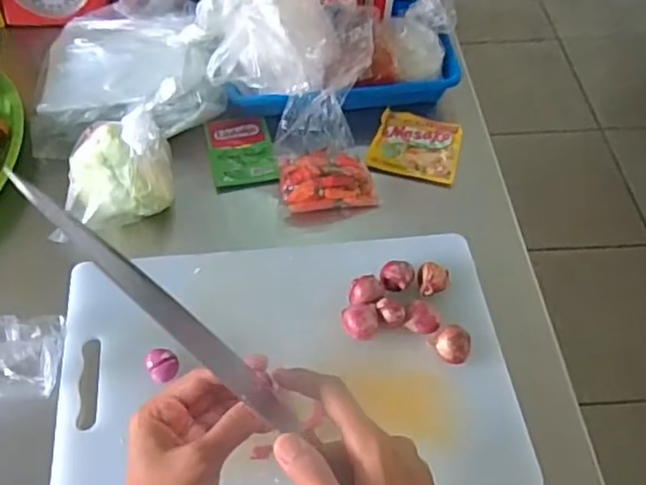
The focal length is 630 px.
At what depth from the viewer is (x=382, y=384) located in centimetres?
49.5

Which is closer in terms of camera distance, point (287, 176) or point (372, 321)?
point (372, 321)

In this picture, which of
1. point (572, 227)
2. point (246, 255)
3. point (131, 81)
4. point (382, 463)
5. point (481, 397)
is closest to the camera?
point (382, 463)

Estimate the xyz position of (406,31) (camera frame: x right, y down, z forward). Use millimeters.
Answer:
(81, -212, 656)

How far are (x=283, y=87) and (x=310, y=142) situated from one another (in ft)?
0.196

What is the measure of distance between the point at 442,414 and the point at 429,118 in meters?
0.333

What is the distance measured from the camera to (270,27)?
594 millimetres

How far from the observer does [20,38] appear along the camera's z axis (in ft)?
2.453

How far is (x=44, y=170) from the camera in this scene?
631 millimetres

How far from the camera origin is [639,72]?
2.069m

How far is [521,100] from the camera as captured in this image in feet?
6.986

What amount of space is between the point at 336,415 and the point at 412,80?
439mm

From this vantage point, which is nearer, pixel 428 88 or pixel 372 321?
pixel 372 321

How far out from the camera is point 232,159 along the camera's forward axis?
643 mm

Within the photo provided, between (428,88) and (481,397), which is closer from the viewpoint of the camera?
(481,397)

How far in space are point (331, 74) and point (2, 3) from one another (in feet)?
1.343

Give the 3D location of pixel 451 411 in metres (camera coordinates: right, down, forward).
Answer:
(0.095, 0.128, 0.484)

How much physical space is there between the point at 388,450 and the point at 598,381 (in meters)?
1.299

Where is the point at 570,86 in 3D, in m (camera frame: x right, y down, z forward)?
(0.767, -0.489, 2.103)

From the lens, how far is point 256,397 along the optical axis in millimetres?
354

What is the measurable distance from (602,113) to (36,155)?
6.013 feet

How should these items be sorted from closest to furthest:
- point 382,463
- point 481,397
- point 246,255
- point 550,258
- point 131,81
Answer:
1. point 382,463
2. point 481,397
3. point 246,255
4. point 131,81
5. point 550,258

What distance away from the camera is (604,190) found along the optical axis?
181.7cm
